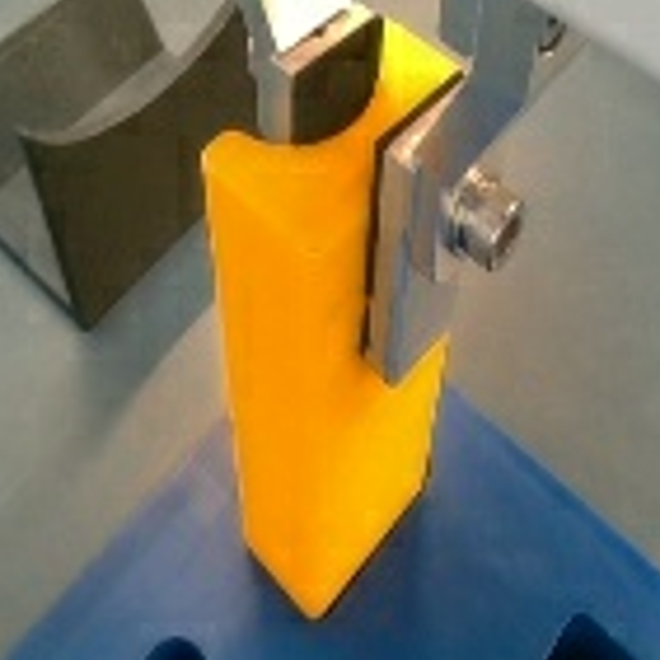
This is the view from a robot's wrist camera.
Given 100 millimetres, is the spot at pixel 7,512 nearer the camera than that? no
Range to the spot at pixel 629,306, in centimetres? 31.6 centimetres
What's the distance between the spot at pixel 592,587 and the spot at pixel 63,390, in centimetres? 20.4 centimetres
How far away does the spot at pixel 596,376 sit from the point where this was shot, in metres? 0.297 metres
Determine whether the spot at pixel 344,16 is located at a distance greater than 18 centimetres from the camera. no
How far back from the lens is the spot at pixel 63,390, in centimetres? 29.0 centimetres
